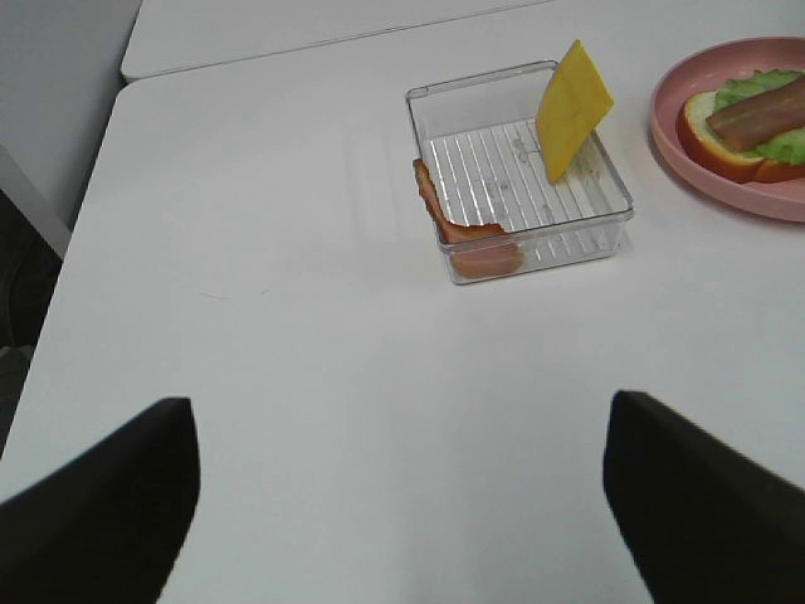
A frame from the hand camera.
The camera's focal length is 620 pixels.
| jaw tips to the sandwich at (742,131) forward along the gripper's pointing direction (meters) | 0.36 |
| the sandwich at (742,131) lateral displacement from the jaws (meters) | right 0.26 |
| alignment offset from the gripper's centerline to the cheese (meters) | right 0.14, up 0.03 |
| gripper advance to level with the bread slice at (699,141) (meters) | 0.38 |
